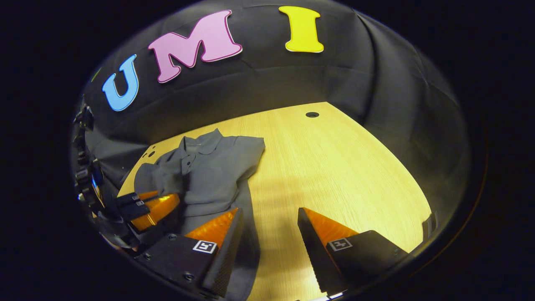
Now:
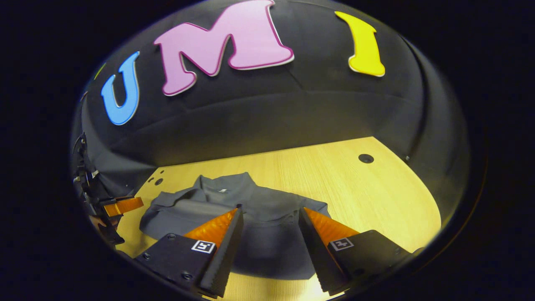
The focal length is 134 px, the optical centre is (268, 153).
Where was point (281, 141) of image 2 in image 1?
[242, 108]
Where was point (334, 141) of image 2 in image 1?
[286, 106]
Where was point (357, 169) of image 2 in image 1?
[299, 120]
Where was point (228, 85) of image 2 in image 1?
[202, 72]
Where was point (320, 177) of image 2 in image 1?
[268, 127]
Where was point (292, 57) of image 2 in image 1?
[241, 50]
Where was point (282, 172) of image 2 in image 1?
[242, 128]
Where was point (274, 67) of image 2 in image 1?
[230, 58]
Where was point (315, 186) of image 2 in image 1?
[263, 132]
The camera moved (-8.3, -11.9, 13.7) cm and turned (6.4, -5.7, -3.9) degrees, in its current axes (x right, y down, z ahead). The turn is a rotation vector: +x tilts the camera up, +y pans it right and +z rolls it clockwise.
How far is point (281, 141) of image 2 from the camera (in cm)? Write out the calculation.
In image 1: (242, 108)
Lens distortion: too large to triangulate
Estimated depth: about 43.4 cm
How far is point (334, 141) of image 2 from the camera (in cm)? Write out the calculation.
In image 1: (286, 106)
Lens distortion: too large to triangulate
Estimated depth: about 44.4 cm
